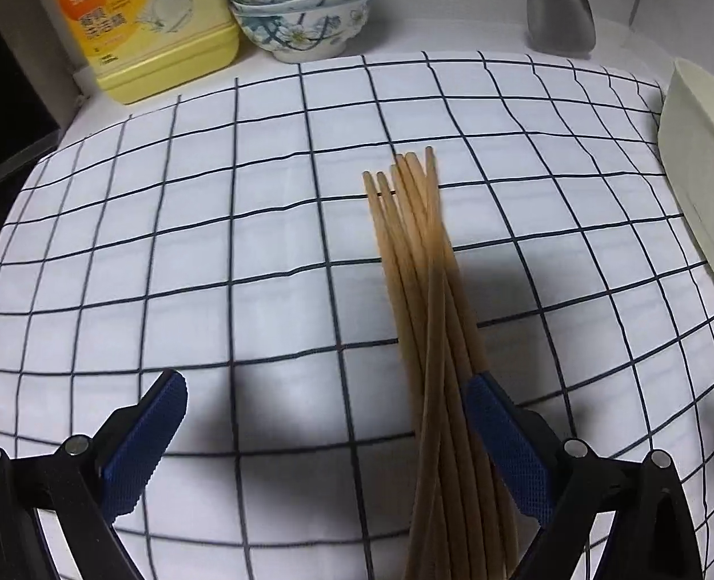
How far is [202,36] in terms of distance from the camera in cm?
21.2

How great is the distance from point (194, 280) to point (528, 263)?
166mm

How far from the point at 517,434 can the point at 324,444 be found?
0.075 meters

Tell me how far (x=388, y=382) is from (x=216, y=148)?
172mm

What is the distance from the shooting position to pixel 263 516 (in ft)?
0.371

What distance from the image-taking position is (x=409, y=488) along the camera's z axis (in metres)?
0.118

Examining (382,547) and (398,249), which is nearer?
(382,547)

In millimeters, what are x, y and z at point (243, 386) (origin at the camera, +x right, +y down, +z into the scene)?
(-47, 41, 137)

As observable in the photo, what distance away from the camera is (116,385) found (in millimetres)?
136

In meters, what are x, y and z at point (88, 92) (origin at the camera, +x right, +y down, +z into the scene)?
(-0.302, -0.224, 0.264)

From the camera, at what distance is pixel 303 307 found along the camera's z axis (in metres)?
0.152

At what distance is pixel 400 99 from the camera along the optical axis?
0.692ft

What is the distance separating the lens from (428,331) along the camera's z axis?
14.4cm

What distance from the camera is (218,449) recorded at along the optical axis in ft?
0.411

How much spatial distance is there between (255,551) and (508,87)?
1.047 feet

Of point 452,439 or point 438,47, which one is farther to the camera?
point 438,47

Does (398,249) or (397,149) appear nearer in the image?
(398,249)

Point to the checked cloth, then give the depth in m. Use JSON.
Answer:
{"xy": [212, 247], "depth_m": 0.168}
